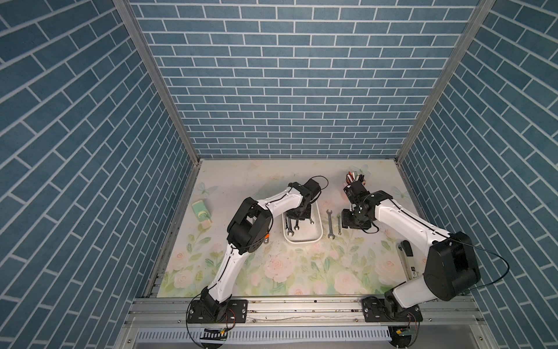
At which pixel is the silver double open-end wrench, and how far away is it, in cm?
(330, 235), 93.3 cm
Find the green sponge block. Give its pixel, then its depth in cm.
(201, 211), 93.4 cm
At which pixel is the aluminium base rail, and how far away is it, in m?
(303, 312), 0.761 m
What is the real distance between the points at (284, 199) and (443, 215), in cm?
73.9
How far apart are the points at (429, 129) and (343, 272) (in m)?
0.775
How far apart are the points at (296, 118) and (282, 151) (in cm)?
23.1
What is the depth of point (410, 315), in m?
0.737
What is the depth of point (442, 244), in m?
0.464
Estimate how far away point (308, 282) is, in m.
0.822
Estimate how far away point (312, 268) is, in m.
0.852
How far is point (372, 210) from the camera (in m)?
0.621
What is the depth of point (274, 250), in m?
0.896
